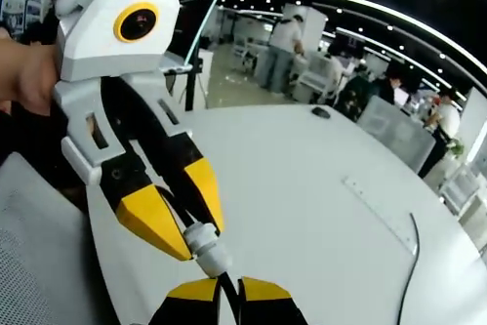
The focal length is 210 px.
Input: Can the hand, opened 0.7 cm, get around the gland? Return JSON.
Output: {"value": false}
Input: Tell me how far into the scene the gland sits, measured from the camera. Report lengths in cm. Return JSON.
Output: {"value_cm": 11.2}
